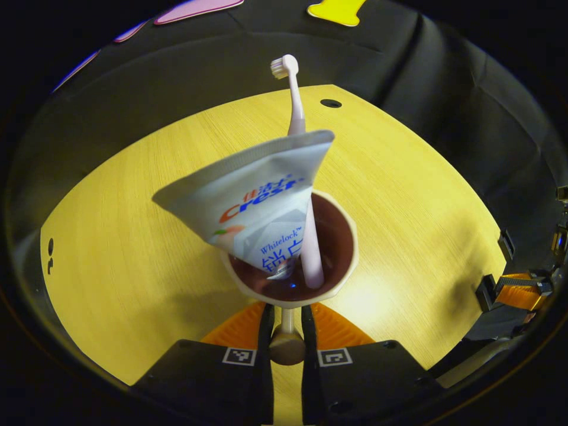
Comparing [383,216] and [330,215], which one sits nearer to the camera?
[330,215]

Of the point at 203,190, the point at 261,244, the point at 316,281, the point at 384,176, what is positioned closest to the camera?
the point at 203,190

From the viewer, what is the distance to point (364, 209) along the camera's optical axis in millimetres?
236

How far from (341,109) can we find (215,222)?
1.442 ft

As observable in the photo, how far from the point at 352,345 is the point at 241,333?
0.200 ft

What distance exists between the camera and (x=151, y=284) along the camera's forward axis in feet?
0.578

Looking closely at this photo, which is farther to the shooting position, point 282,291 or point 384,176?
point 384,176

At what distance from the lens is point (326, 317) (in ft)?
0.342

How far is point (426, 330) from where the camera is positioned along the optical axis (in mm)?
140

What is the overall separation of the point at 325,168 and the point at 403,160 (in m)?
0.174

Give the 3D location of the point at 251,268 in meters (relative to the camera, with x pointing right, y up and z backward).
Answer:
(-0.019, -0.036, -0.102)

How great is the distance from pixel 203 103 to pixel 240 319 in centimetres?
43.6

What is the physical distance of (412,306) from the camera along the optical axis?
0.165 metres

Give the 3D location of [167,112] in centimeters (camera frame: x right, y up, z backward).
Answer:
(-24.5, 24.0, -28.8)

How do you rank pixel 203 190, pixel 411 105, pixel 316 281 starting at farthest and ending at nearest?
pixel 411 105
pixel 316 281
pixel 203 190

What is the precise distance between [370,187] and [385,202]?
3.3 cm

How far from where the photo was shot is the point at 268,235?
0.238ft

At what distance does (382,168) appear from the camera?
0.919 feet

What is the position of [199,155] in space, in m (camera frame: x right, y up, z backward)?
(-0.140, 0.107, -0.277)

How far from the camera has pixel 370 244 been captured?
8.32 inches

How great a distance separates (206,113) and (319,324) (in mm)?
451

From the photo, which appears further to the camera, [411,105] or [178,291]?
[411,105]

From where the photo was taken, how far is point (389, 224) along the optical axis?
0.737 ft
